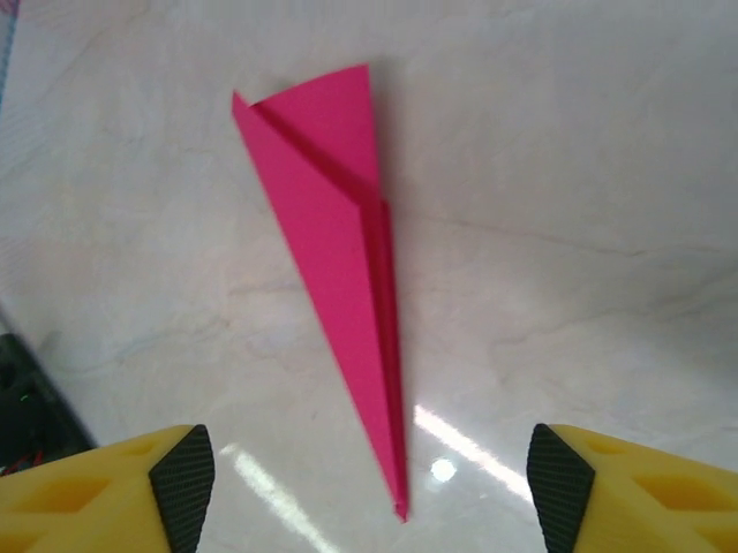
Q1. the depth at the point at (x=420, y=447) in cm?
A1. Roughly 18.5 cm.

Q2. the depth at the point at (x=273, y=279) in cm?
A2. Roughly 23.6 cm.

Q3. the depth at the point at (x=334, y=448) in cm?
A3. Roughly 21.1 cm.

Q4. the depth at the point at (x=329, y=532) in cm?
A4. Roughly 21.1 cm.

